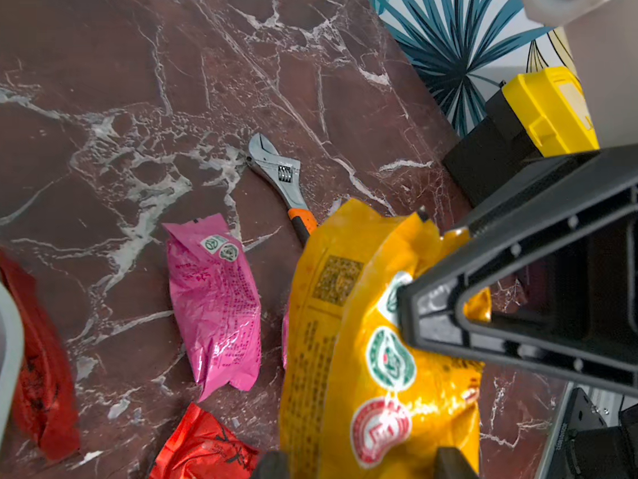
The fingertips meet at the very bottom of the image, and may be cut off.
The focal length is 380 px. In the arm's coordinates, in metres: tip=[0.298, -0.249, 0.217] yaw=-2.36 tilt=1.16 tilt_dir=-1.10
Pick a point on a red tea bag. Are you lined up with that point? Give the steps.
Red tea bag: at (205, 464)
Spot straight below the gripper: (360, 464)
Gap right in the image ~ 0.009 m (as if seen from straight overhead; perspective puts the point's pixel left of the landing spot)
Gap up in the image ~ 0.018 m
Image right, in the arm's axes = (cos(yaw), sin(yaw)) = (cos(-2.36), sin(-2.36)) = (-0.710, -0.704)
Image up, in the arm's axes = (-sin(yaw), cos(yaw)) = (0.704, -0.710)
Move = gap right * image right + gap up * image up = 0.009 * (-0.710, -0.704) + 0.018 * (0.704, -0.710) = (0.006, -0.019) m
Goal = tip + move = (0.298, -0.249) + (0.006, -0.019) = (0.304, -0.268) m
Distance to move = sqrt(0.006**2 + (-0.019)**2) = 0.01992 m
Lined up (within 0.02 m)? 0.01992 < 0.02, so yes
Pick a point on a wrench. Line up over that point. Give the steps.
Wrench: at (280, 168)
Spot straight below the gripper: (360, 464)
Gap right in the image ~ 0.029 m (as if seen from straight overhead; perspective puts the point's pixel left of the landing spot)
Gap up in the image ~ 0.266 m
Image right, in the arm's axes = (cos(yaw), sin(yaw)) = (cos(-2.36), sin(-2.36)) = (-0.710, -0.704)
Image up, in the arm's axes = (-sin(yaw), cos(yaw)) = (0.704, -0.710)
Move = gap right * image right + gap up * image up = 0.029 * (-0.710, -0.704) + 0.266 * (0.704, -0.710) = (0.167, -0.209) m
Goal = tip + move = (0.298, -0.249) + (0.167, -0.209) = (0.465, -0.458) m
Distance to move = sqrt(0.167**2 + (-0.209)**2) = 0.268 m
Lined up already (within 0.02 m)? 0.268 >= 0.02, so no
